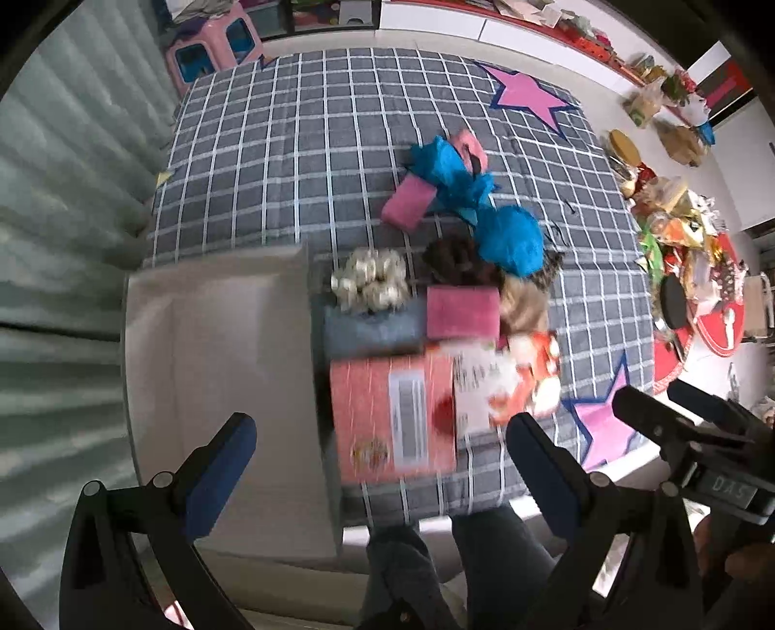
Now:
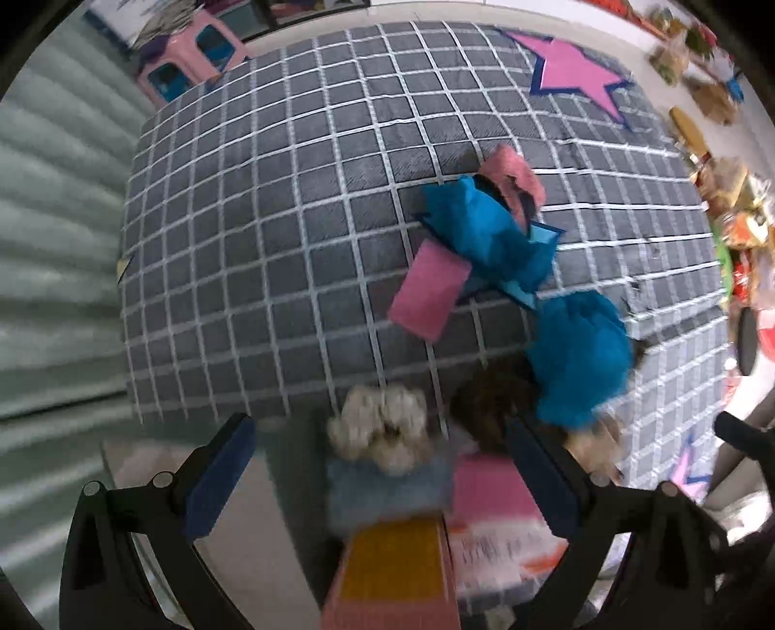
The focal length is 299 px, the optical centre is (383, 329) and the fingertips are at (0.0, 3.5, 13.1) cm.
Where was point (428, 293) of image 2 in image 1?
[408, 201]
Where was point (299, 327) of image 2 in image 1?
[317, 218]
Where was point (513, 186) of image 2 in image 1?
[466, 150]
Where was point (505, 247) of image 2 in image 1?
[459, 179]
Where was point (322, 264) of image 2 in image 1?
[339, 184]
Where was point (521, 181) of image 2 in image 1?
[472, 149]
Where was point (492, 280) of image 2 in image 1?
[450, 207]
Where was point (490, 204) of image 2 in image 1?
[452, 151]
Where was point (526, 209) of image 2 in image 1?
[473, 164]
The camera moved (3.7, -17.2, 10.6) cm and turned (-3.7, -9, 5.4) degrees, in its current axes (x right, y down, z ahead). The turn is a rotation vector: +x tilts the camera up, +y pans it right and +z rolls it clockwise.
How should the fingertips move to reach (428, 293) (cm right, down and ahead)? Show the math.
Same point in image 1: (408, 201)
Lens distortion: too large to triangulate
Depth ≈ 27.0 cm
Right of the camera = (x − centre x) × depth / focal length = (428 − 383) × 27.0 / 299 = 4.1 cm
Down from the camera = (y − centre y) × depth / focal length = (293 − 329) × 27.0 / 299 = -3.3 cm
From the fingertips = (right, down, depth) − fingertips = (4.1, -3.3, 27.0) − (0.0, 3.5, 13.1) = (4.1, -6.8, 13.9) cm
If I closed now, would that point be between the fingertips? no
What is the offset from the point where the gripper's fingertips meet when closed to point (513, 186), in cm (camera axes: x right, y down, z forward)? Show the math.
Same point in image 1: (466, 150)
Lens distortion: too large to triangulate
Depth ≈ 23.1 cm
Right of the camera ≈ 11.8 cm
Down from the camera ≈ -12.9 cm
From the fingertips = (right, down, depth) − fingertips = (11.8, -12.9, 23.1) − (0.0, 3.5, 13.1) = (11.8, -16.4, 10.0) cm
If I closed now, would that point be between the fingertips? no
